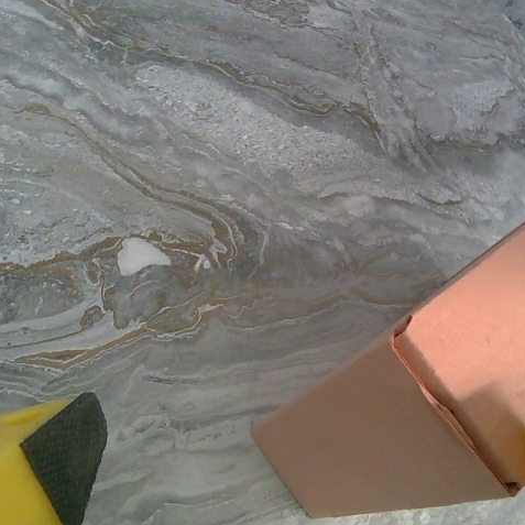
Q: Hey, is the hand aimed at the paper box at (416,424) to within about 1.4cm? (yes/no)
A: no
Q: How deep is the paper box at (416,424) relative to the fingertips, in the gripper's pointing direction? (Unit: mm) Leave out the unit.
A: 7
